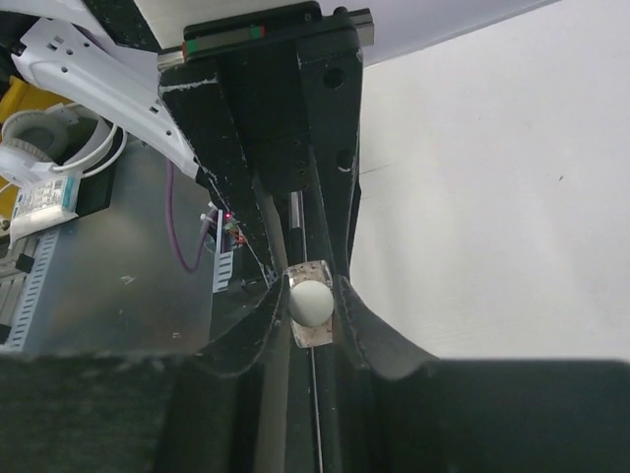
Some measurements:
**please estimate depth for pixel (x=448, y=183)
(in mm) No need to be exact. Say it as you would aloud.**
Four hundred sixty-five millimetres.

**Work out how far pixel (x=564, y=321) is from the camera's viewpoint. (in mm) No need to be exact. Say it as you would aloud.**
Three hundred fifty-three millimetres.

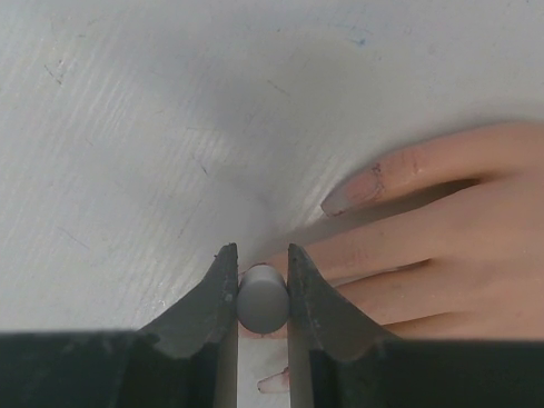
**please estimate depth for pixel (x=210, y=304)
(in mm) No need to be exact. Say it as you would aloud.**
Ninety-three millimetres.

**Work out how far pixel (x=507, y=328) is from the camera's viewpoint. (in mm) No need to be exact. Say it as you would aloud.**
One hundred fifty millimetres.

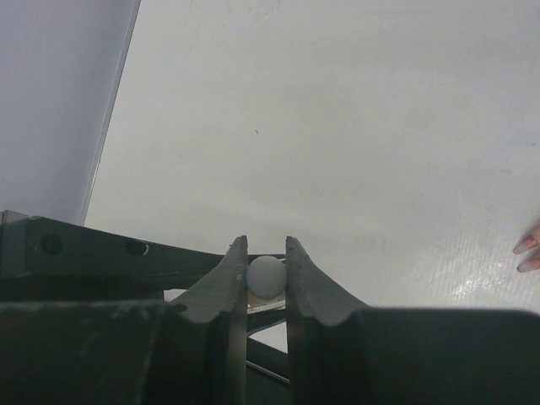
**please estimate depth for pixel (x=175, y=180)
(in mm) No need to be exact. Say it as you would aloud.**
Five hundred five millimetres.

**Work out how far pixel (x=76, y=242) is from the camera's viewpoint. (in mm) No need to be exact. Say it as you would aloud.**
One hundred twenty-one millimetres.

